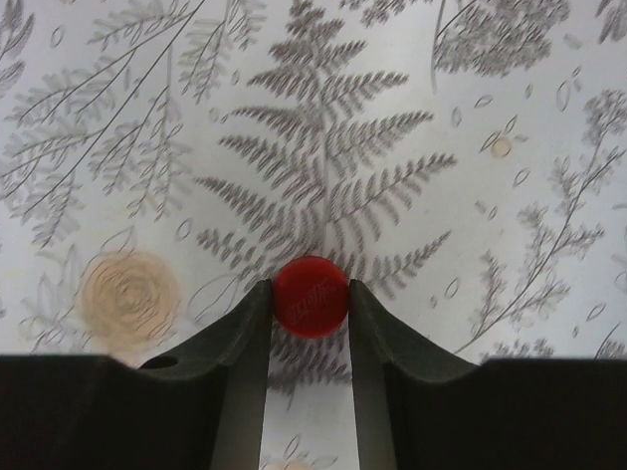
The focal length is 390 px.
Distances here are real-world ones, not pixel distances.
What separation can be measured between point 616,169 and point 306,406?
15.6 centimetres

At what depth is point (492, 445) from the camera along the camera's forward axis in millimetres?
33

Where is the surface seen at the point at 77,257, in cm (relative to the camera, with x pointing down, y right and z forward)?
(0.9, -9.4, 15.5)

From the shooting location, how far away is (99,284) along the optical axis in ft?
0.510

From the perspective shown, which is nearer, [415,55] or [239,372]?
[239,372]

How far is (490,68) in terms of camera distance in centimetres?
15.2

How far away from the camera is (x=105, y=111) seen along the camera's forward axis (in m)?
0.153

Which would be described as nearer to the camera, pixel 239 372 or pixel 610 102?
pixel 239 372

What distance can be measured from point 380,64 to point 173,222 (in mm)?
102

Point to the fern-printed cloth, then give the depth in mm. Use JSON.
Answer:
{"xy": [324, 126], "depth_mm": 153}

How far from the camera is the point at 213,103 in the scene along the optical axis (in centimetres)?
15.3

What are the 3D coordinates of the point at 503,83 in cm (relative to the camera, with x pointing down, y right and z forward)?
(-6.0, 7.4, 15.3)

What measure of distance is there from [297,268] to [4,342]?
12.4 cm

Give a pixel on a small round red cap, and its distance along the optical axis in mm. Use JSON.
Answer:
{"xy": [310, 300], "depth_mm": 141}

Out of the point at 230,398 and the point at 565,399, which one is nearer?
the point at 565,399

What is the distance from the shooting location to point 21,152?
0.154 metres

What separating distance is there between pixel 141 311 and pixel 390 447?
0.123 metres

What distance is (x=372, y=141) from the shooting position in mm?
153

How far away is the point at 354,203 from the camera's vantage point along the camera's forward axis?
0.506ft
